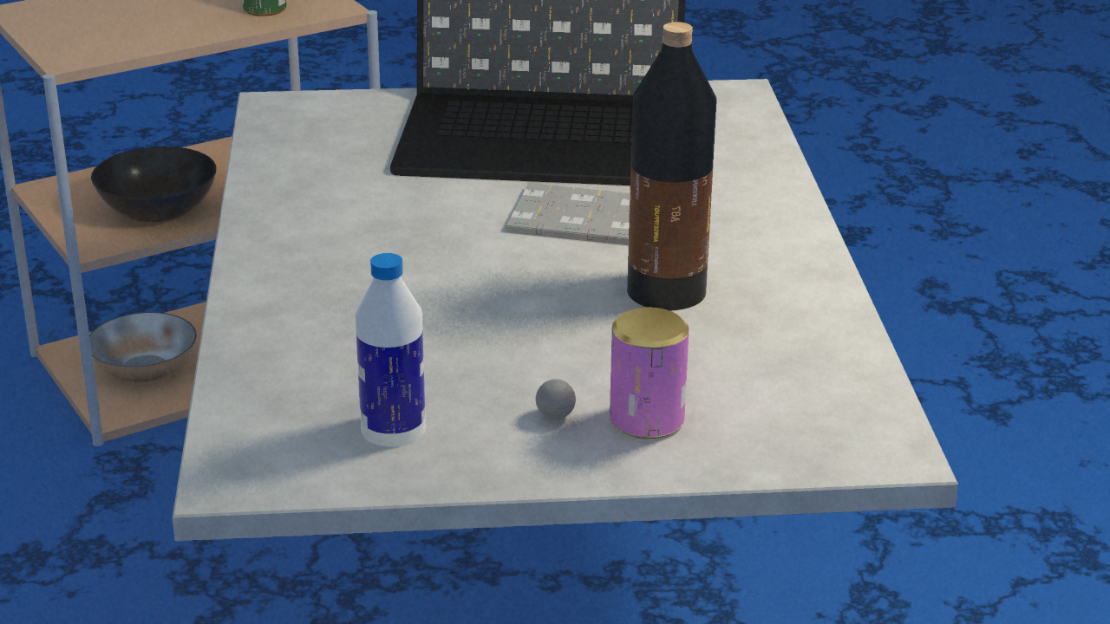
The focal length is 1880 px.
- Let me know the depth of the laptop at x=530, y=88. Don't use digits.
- Eight feet.
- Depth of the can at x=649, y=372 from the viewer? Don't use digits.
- Six feet.
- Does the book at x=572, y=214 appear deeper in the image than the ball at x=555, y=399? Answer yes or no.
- Yes.
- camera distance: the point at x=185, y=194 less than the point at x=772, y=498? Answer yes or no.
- No.
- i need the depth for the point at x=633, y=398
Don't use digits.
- Six feet.
